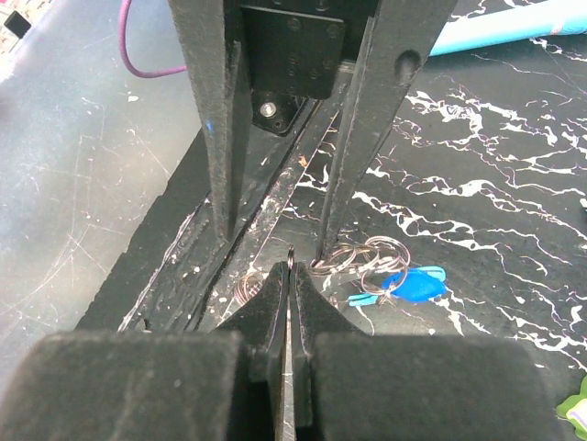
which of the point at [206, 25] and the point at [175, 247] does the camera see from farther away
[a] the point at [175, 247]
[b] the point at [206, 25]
[a] the point at [175, 247]
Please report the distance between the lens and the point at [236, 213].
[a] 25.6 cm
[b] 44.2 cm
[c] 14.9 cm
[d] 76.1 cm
[c] 14.9 cm
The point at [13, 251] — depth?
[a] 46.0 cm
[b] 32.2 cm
[a] 46.0 cm
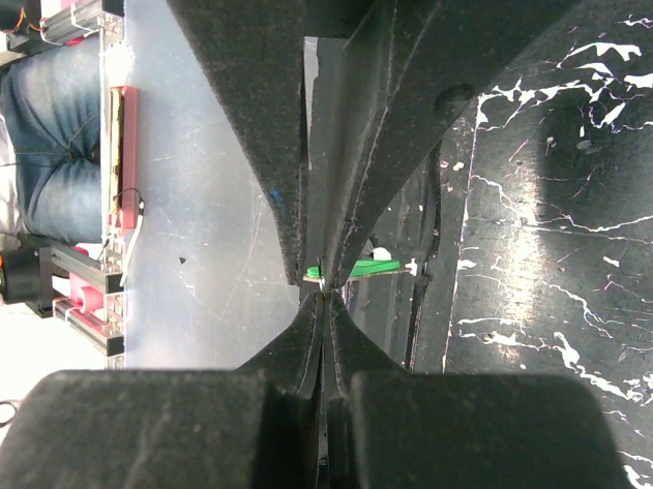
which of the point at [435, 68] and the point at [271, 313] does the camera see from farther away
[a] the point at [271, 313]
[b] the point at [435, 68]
[a] the point at [271, 313]
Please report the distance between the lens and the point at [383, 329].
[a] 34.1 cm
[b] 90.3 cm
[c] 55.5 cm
[a] 34.1 cm
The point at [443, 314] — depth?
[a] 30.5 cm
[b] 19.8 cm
[a] 30.5 cm
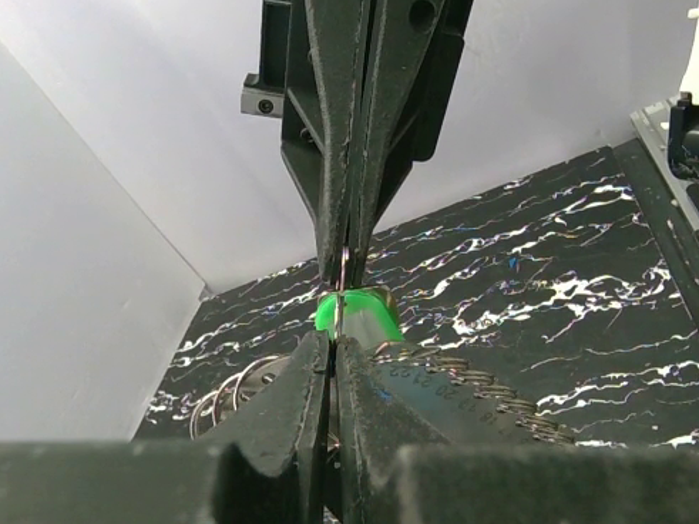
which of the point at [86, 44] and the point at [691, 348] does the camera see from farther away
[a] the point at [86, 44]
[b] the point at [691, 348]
[a] the point at [86, 44]
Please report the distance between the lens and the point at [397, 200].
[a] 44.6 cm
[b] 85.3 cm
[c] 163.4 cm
[b] 85.3 cm
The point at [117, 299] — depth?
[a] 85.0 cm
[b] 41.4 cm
[a] 85.0 cm
